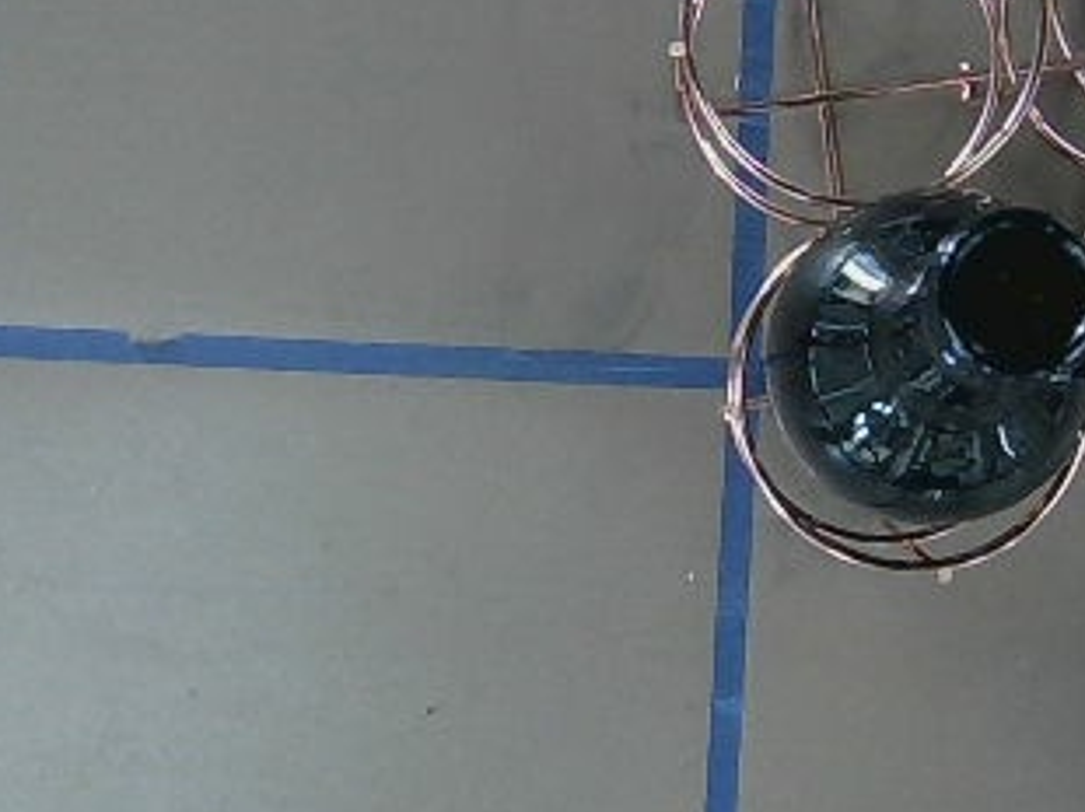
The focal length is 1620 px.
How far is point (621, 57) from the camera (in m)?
0.490
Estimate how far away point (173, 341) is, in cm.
49.6
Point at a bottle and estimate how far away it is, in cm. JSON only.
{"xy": [936, 327], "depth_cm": 24.8}
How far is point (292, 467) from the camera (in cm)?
49.9
